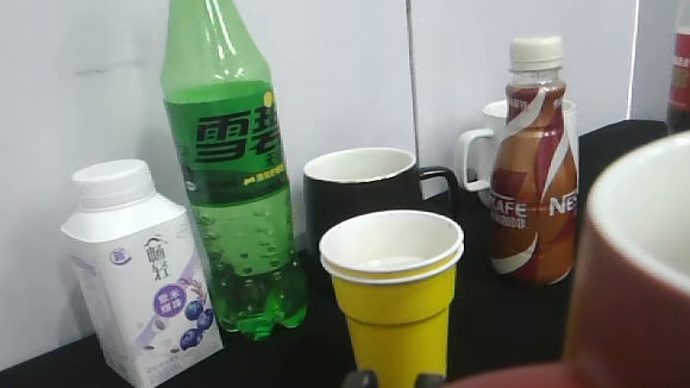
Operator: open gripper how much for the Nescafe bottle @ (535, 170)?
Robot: 4.9 cm
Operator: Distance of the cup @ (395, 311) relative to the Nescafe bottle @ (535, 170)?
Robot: 15.3 cm
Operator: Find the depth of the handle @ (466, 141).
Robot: 49.9 cm
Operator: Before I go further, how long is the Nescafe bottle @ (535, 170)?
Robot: 15.5 cm
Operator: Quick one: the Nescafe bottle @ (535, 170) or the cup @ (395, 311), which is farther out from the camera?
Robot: the Nescafe bottle
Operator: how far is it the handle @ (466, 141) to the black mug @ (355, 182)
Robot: 16.6 cm
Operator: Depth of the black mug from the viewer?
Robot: 36.9 cm
